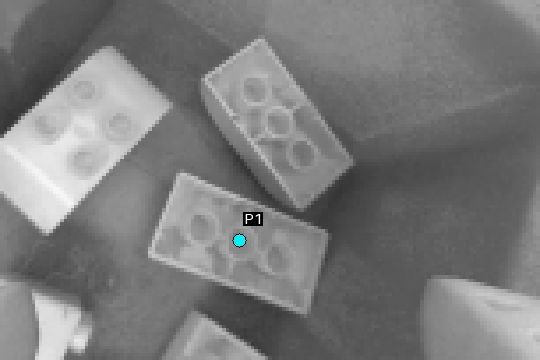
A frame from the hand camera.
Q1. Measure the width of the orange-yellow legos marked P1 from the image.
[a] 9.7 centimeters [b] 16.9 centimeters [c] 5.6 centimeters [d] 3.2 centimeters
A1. [d]

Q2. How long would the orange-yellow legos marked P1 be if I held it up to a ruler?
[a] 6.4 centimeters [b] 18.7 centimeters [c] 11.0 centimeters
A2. [a]

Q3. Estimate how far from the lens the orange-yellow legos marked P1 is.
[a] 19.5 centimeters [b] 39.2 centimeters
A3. [a]

